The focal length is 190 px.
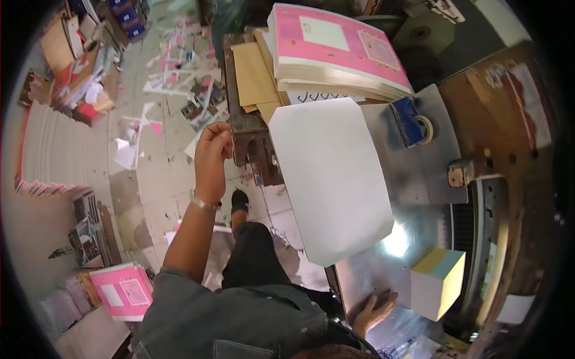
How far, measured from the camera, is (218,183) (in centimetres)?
30.6

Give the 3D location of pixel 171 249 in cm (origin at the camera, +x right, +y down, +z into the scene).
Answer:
(-21.2, 13.3, 29.1)

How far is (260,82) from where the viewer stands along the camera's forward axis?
513 millimetres

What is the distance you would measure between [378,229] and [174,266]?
43.9cm

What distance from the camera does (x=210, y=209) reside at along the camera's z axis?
0.32 meters

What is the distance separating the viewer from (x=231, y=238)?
3.545ft

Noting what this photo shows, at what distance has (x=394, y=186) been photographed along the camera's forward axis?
63.8 cm

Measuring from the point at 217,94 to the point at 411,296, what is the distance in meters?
1.52

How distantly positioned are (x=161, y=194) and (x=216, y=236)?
1.497 ft

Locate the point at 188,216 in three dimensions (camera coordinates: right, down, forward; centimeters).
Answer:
(-17.2, 6.7, 30.6)

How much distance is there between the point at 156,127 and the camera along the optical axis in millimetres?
1003

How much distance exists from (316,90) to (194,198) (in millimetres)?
450

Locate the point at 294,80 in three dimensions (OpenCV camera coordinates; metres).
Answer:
(0.035, -0.283, 0.476)

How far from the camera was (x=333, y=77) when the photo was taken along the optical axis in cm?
48.8

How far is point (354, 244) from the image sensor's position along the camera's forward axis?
1.194 feet

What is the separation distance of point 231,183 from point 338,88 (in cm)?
84.1

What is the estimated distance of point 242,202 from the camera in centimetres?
112.3

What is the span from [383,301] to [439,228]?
0.52 m
